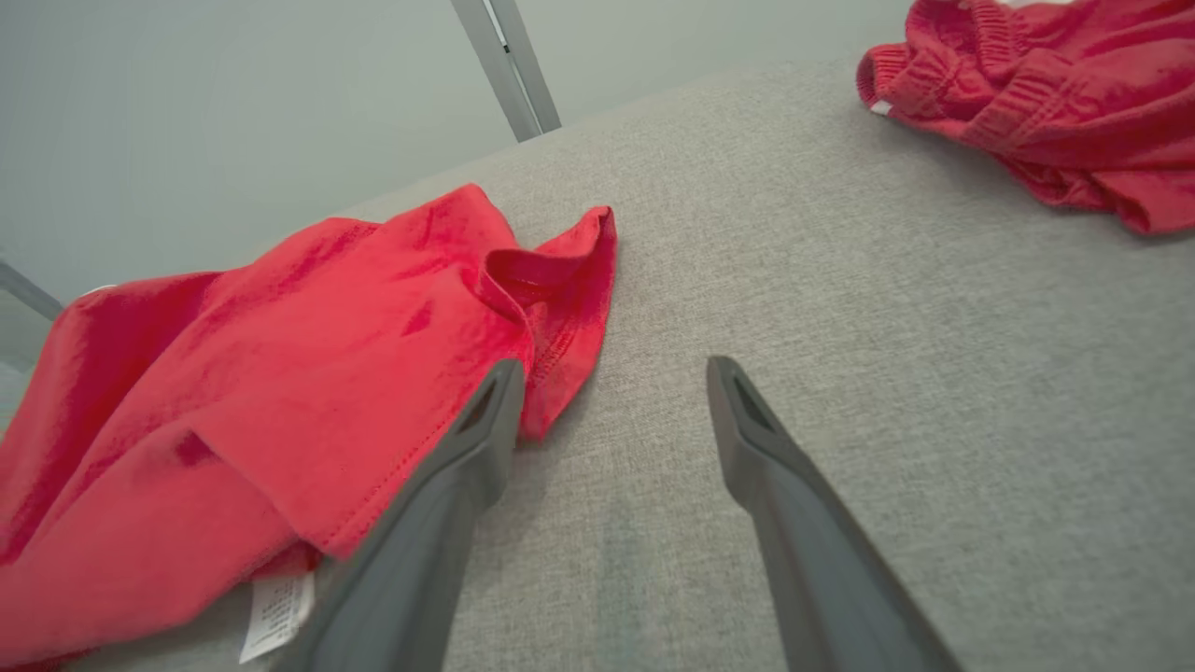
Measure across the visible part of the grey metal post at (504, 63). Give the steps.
Actual size ≈ 7.2 cm
Opposite edges: (486, 72), (533, 51)
Apparent size = sqrt((533 - 486)^2 + (72 - 51)^2) = 51 px
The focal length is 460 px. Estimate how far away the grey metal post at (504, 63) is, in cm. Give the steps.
Distance = focal length * actual size / apparent size = 460 * 7.2 / 51 = 64.9 cm
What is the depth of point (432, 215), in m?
0.25
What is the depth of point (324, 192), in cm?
74.5
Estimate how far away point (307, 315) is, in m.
0.23
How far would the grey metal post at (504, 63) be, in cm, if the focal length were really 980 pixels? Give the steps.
Distance = focal length * actual size / apparent size = 980 * 7.2 / 51 = 138.4 cm
